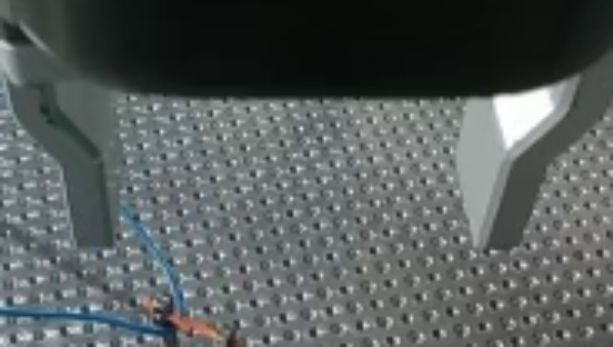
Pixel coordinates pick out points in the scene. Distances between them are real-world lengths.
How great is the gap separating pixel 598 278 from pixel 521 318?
66 mm

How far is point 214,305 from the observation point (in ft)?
1.973

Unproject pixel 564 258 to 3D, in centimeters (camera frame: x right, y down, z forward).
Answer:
(16.3, 5.4, 66.5)

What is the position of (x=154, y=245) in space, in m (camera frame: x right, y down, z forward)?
(-0.093, 0.044, 0.614)

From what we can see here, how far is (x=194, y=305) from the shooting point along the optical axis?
600mm

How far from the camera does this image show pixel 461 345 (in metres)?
0.600

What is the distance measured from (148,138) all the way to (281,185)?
0.340 feet

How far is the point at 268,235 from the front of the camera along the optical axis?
0.652 meters

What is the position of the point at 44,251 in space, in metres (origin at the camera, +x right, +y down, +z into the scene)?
(-0.162, 0.049, 0.619)

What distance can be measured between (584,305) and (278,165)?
0.712ft

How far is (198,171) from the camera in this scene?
69.1 centimetres

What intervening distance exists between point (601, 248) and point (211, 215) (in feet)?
0.828

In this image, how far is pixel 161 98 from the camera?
748 mm

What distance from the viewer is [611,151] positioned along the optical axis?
29.61 inches

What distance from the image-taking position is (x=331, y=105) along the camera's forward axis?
2.502ft

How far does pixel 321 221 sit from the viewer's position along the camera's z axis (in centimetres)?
66.6

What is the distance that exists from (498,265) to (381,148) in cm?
12.7
